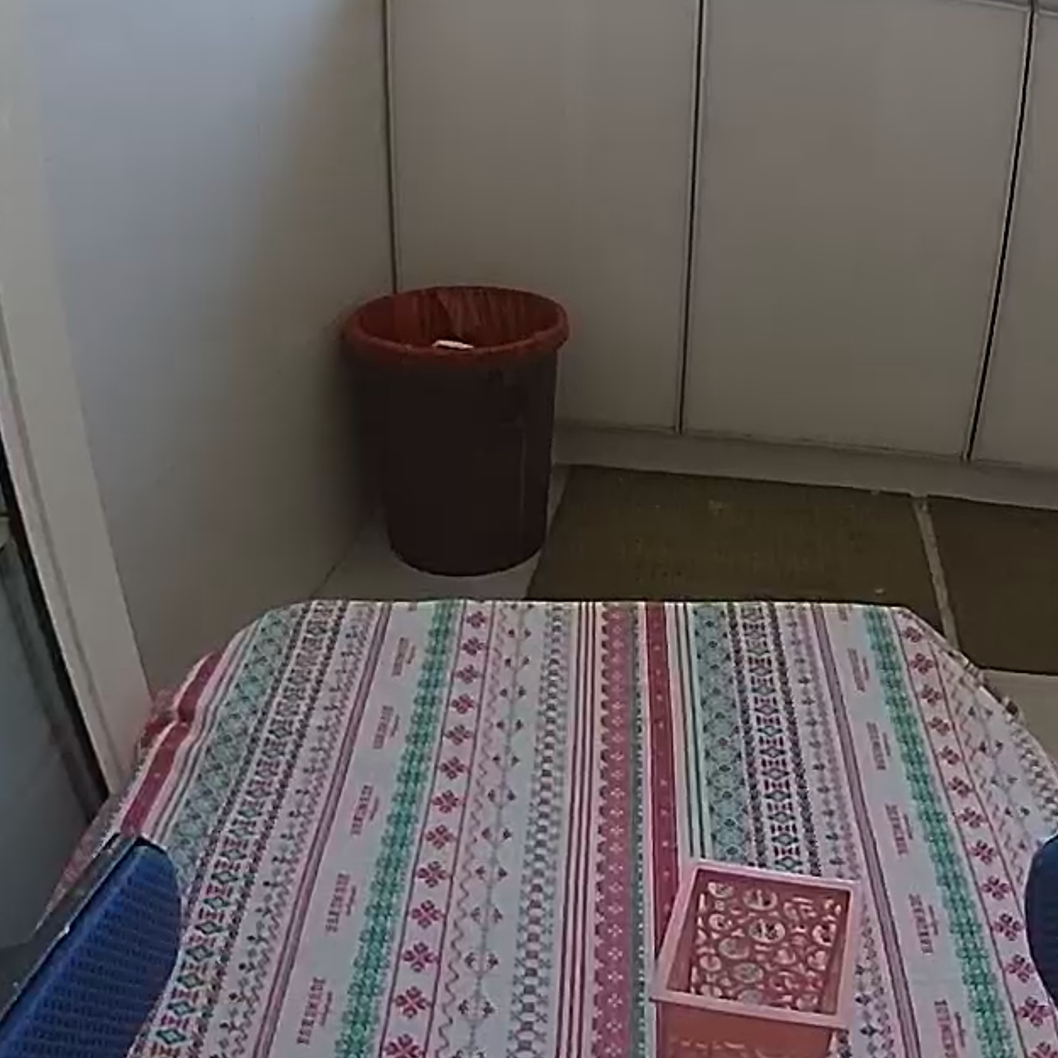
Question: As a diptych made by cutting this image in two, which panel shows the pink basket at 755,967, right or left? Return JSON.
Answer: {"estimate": "right"}

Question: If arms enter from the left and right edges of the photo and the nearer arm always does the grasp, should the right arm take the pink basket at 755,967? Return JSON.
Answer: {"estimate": "yes"}

